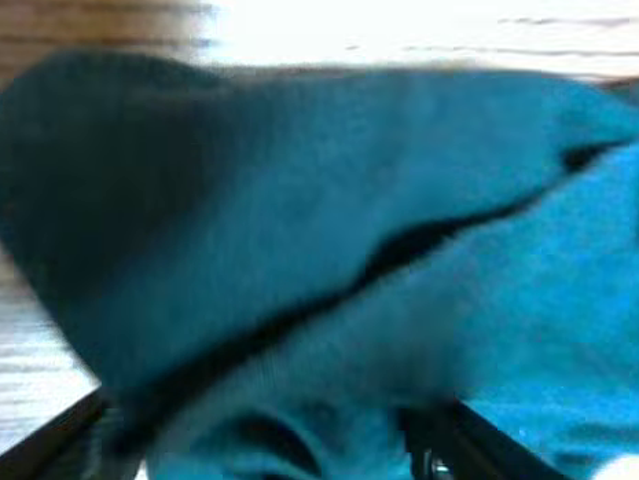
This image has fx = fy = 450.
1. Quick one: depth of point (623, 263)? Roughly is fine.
12 centimetres
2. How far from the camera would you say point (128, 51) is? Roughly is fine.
7 centimetres
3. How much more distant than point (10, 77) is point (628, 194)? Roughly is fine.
4 centimetres
